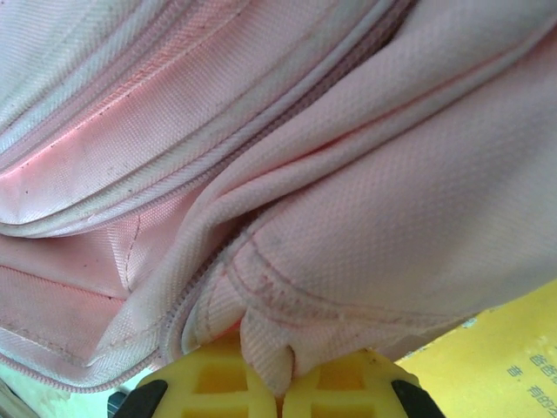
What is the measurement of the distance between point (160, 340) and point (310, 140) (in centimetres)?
5.9

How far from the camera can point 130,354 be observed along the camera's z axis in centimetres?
8.8

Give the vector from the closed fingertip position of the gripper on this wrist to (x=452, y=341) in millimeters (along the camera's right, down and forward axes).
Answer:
(61, 10, 27)

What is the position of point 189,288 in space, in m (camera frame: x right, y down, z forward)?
(-0.019, 0.016, 0.074)

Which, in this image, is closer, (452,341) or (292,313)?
(292,313)

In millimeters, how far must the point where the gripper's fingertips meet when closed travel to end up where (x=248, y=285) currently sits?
40

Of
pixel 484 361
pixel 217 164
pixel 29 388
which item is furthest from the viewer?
pixel 29 388

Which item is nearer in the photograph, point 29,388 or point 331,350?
point 331,350

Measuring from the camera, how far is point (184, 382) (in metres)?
0.062

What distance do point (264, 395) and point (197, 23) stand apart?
78mm

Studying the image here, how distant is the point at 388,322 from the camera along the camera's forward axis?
6.3 centimetres

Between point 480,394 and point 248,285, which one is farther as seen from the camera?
point 480,394

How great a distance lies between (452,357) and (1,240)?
6.63 inches

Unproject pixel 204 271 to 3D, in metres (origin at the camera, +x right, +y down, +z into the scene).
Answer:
(-0.015, 0.012, 0.071)

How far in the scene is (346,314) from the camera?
63mm

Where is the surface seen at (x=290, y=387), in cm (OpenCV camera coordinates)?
(0.2, 3.1, 6.0)

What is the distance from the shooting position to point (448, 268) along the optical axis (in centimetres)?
6.1

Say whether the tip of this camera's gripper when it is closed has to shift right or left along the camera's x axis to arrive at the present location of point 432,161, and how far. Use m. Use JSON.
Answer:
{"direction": "right", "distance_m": 0.024}

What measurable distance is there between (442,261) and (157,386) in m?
0.055

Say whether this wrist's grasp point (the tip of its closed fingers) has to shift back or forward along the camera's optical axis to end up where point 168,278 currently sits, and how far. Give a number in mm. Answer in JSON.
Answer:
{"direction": "back", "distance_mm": 20}

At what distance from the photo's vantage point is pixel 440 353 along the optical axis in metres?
0.123

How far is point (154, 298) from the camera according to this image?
0.250 ft

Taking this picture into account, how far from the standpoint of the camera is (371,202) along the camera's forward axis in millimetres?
58

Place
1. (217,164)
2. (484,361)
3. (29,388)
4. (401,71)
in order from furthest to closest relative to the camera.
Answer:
(29,388) → (484,361) → (217,164) → (401,71)

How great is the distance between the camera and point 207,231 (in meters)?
0.069

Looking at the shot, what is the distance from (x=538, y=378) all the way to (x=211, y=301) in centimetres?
11.3

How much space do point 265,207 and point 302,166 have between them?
1.1 cm
